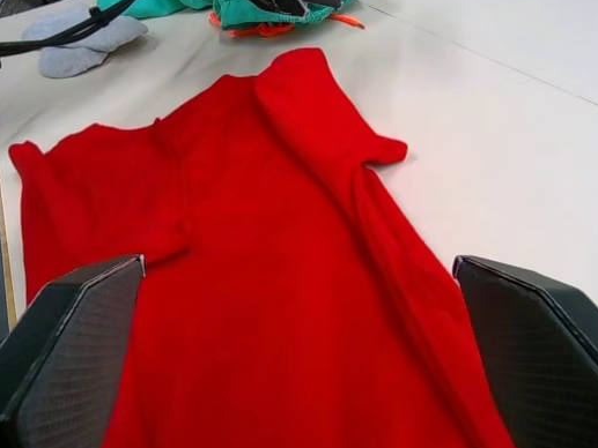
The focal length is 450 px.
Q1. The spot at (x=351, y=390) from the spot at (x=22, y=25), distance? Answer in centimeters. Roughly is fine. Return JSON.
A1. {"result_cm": 61}

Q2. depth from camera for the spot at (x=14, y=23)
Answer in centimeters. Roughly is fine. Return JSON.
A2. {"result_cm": 56}

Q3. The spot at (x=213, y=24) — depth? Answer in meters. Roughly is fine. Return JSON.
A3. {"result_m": 0.48}

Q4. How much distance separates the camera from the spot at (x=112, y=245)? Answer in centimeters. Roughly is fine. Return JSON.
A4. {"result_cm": 25}

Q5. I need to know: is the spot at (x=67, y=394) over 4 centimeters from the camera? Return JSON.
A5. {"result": true}

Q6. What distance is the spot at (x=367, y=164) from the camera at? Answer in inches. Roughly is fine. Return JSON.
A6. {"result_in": 12}

